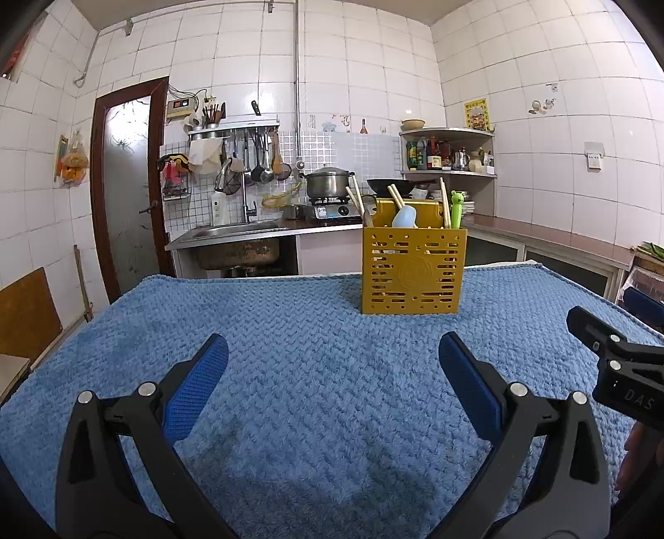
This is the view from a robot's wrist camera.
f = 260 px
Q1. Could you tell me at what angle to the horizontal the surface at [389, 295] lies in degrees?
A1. 89°

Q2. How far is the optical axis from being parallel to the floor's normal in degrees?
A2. 71°

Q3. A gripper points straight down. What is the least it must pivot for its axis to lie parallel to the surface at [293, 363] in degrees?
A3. 90°

